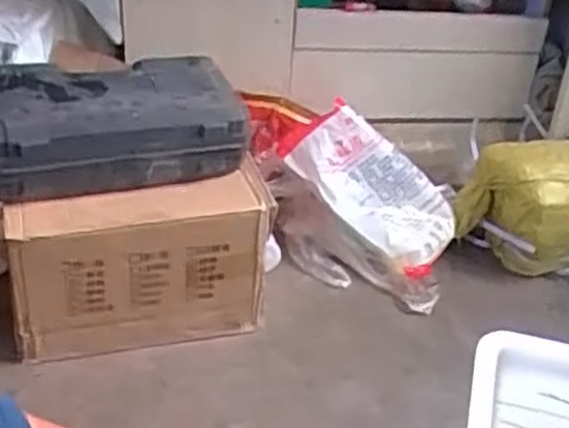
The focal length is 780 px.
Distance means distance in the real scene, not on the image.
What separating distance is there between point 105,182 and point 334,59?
53.9 cm

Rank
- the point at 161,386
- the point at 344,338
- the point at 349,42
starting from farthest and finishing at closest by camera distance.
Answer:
the point at 349,42 > the point at 344,338 > the point at 161,386

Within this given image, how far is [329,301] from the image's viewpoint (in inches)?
49.32

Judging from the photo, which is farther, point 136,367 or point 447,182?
point 447,182

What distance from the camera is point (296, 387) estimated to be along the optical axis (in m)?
1.06

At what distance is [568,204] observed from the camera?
124.7 cm

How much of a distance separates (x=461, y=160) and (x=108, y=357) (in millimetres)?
746

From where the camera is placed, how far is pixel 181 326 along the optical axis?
1102 millimetres

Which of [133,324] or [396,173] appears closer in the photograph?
[133,324]

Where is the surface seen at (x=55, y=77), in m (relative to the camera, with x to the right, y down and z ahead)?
(-0.278, -0.167, 0.977)

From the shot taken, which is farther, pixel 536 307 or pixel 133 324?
pixel 536 307

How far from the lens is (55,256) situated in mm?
969

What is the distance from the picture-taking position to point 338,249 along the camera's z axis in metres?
1.30

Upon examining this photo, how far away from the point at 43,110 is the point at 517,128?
92.1 cm

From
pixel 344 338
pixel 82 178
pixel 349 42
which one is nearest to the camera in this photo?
pixel 82 178

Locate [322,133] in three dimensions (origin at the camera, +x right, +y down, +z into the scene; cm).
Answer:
(6.0, -12.5, 122.3)

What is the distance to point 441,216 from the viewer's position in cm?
131.0

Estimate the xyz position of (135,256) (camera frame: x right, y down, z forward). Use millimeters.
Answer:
(-185, 53, 1002)

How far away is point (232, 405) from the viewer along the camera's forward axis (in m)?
1.06

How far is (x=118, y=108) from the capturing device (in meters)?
0.96

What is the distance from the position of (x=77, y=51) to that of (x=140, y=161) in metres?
0.31

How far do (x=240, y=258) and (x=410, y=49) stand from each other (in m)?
0.51

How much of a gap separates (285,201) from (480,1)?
1.617 feet
